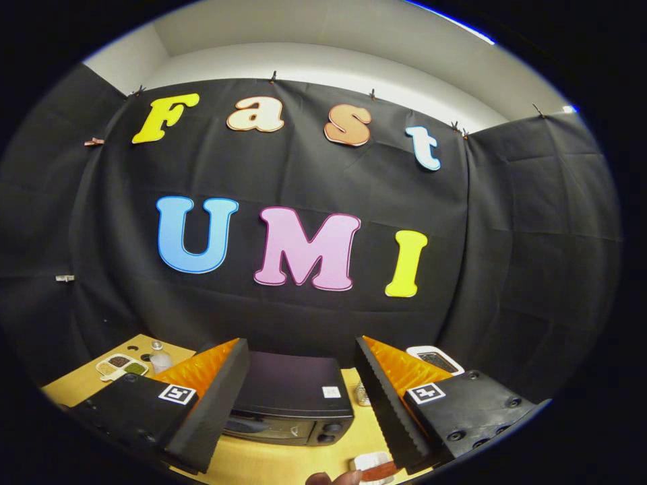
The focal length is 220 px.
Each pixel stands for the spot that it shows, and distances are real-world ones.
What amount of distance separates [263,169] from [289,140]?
172mm

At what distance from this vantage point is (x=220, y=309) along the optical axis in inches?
27.34

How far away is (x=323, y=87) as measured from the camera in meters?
0.796

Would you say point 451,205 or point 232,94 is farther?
point 451,205

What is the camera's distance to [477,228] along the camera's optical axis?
894 mm

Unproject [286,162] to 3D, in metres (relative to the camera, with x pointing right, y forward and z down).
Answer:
(-0.129, 0.756, -0.339)

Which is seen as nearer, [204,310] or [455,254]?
[204,310]

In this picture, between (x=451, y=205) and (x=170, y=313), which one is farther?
(x=451, y=205)

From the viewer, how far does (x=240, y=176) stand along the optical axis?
0.722 m

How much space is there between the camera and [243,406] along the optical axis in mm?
234

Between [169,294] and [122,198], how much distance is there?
50.4cm

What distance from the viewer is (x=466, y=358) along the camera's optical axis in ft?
2.562

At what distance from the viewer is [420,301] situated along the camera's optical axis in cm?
84.7

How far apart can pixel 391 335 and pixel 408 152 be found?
908 millimetres

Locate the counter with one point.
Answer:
(269, 462)

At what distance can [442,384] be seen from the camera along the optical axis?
65mm

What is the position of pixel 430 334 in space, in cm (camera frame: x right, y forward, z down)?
(51.8, 86.5, 48.3)

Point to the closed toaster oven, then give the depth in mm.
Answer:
[292,401], 269 mm

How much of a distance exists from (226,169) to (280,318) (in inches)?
25.76
